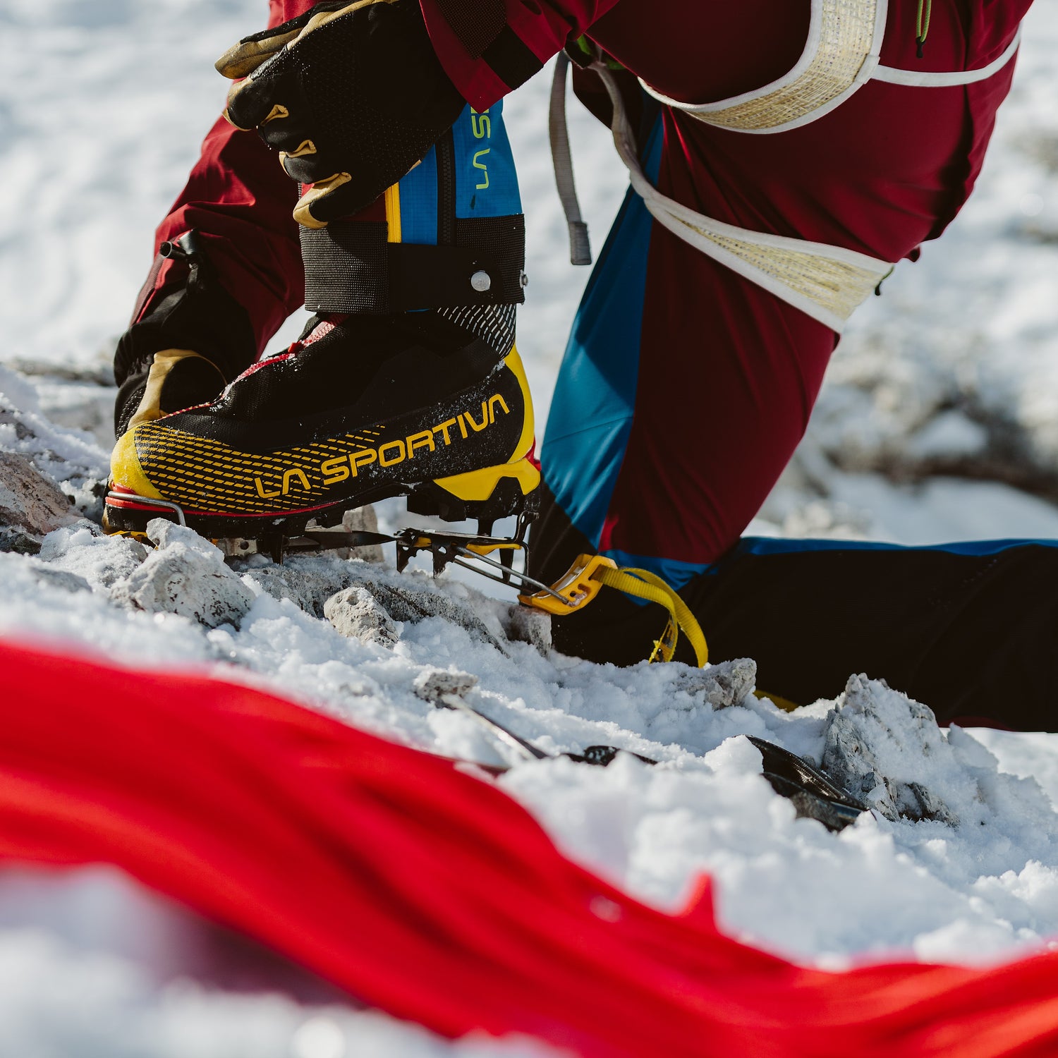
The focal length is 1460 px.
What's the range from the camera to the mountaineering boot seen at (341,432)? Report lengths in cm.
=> 95.9
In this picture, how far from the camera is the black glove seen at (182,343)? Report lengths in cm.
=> 109.6
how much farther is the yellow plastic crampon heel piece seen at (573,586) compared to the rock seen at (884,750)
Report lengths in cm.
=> 14.5
